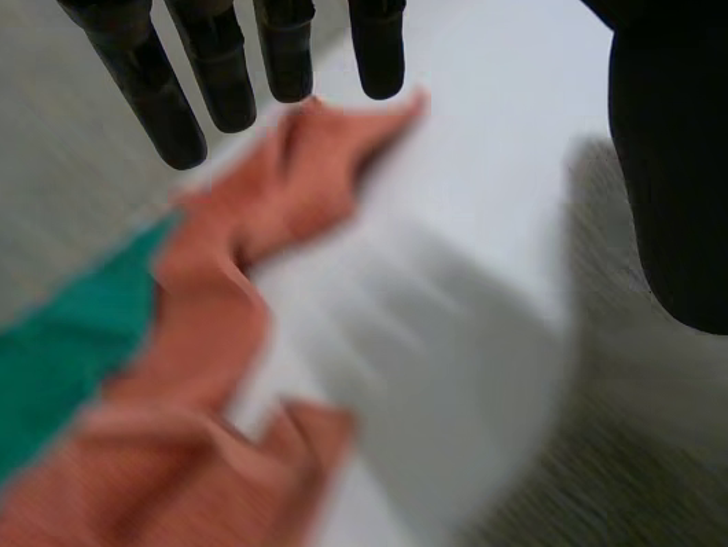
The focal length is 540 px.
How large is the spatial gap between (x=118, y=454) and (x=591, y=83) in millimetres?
296

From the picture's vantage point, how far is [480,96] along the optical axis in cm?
34.0

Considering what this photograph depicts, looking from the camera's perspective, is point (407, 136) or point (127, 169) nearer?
point (407, 136)

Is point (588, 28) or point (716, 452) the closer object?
point (716, 452)

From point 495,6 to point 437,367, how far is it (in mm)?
328

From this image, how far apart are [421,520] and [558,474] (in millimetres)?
50

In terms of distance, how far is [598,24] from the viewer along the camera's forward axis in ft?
1.039

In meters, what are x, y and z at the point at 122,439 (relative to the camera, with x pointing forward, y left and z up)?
(0.236, 0.104, -0.071)

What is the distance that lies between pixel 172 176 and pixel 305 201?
34.6cm

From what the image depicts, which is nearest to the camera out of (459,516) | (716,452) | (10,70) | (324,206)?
(716,452)

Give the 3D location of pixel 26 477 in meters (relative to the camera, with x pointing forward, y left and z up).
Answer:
(0.281, 0.172, -0.104)

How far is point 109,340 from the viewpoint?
379 mm

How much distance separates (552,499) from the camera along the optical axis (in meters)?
0.163

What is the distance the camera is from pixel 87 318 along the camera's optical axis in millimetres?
397

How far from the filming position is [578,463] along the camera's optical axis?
0.165 metres

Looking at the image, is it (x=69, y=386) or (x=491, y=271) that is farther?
(x=69, y=386)

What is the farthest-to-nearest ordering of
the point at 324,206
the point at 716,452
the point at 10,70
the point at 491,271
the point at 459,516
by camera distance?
the point at 10,70, the point at 324,206, the point at 491,271, the point at 459,516, the point at 716,452

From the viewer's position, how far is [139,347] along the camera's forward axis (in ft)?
1.192

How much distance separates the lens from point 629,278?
19.5cm

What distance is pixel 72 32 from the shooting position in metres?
0.524

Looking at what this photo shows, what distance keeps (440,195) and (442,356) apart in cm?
10.7

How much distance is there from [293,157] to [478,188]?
0.175 m

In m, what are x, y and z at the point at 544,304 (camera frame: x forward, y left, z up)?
(0.209, -0.071, -0.012)
